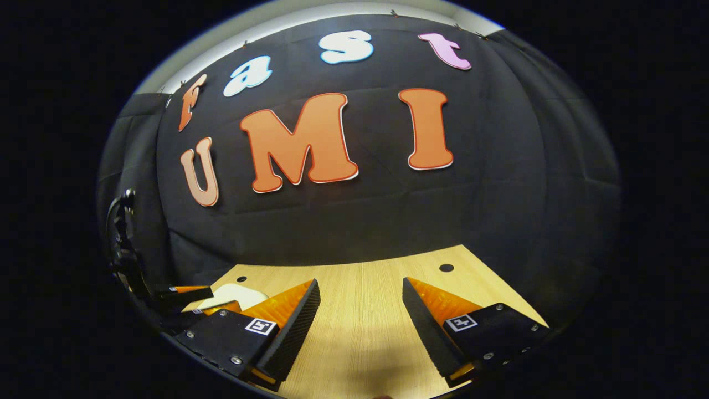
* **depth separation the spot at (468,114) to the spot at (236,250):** 19.0 cm
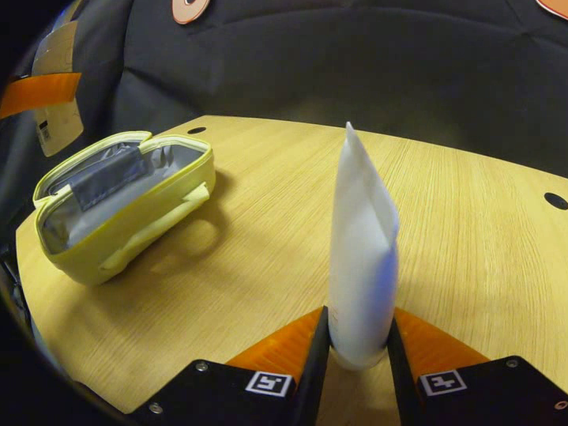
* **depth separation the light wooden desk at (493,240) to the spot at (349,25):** 10.5 cm
